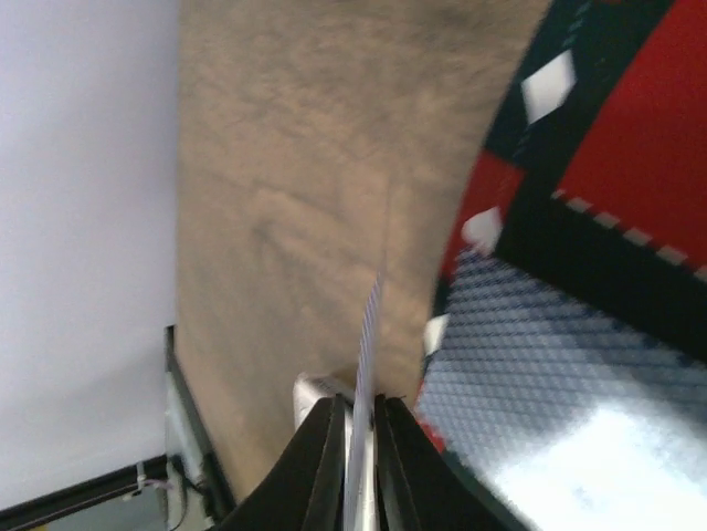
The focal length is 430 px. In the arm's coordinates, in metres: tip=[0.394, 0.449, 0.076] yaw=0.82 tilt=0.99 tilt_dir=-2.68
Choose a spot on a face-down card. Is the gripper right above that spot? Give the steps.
Face-down card: at (552, 377)
Where the gripper would land: (490, 375)
Gap right in the image: about 0.018 m
Gap up in the image: about 0.006 m
Image right, in the arm's axes = (cos(yaw), sin(yaw)) = (cos(0.82), sin(0.82)) = (0.682, 0.731)
Image up, in the arm's axes = (-sin(yaw), cos(yaw)) = (-0.731, 0.682)
Move = gap right * image right + gap up * image up = 0.018 * (0.682, 0.731) + 0.006 * (-0.731, 0.682) = (0.008, 0.017) m
Target = tip + move = (0.394, 0.449) + (0.008, 0.017) = (0.402, 0.466) m
Distance to move = sqrt(0.008^2 + 0.017^2) = 0.019 m
Lined up (within 0.02 m)? 0.019 < 0.02, so yes
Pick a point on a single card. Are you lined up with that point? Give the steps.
Single card: at (372, 333)
Where the gripper would land: (490, 375)
Gap right in the image: about -0.068 m
Gap up in the image: about -0.006 m (as if seen from straight overhead; perspective puts the point's pixel above the landing spot)
Image right, in the arm's axes = (cos(yaw), sin(yaw)) = (cos(0.82), sin(0.82)) = (0.682, 0.731)
Image up, in the arm's axes = (-sin(yaw), cos(yaw)) = (-0.731, 0.682)
Move = gap right * image right + gap up * image up = -0.068 * (0.682, 0.731) + (-0.006) * (-0.731, 0.682) = (-0.042, -0.054) m
Target = tip + move = (0.394, 0.449) + (-0.042, -0.054) = (0.352, 0.395) m
Distance to move = sqrt((-0.042)^2 + (-0.054)^2) = 0.068 m
Lined up (within 0.02 m)? 0.068 >= 0.02, so no
